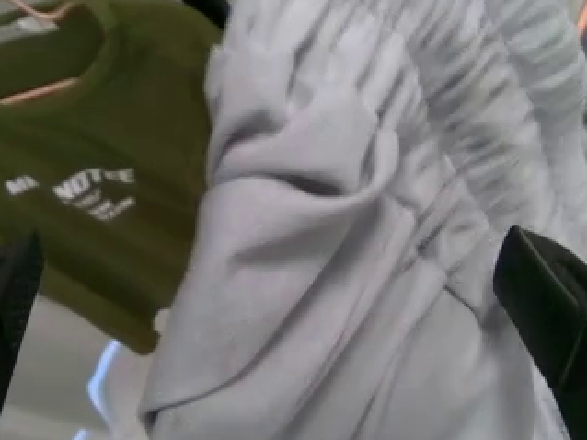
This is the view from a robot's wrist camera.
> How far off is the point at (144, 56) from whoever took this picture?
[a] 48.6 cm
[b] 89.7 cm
[a] 48.6 cm
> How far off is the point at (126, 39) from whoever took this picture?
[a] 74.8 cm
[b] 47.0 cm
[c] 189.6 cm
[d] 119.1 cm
[b] 47.0 cm
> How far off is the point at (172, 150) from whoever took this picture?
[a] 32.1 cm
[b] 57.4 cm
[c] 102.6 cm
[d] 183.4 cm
[b] 57.4 cm
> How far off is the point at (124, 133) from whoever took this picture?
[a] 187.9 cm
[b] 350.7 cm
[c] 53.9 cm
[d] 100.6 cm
[c] 53.9 cm
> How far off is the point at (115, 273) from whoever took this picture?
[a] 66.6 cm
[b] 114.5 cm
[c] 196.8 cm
[a] 66.6 cm
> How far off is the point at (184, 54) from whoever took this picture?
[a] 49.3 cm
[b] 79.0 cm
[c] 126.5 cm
[a] 49.3 cm
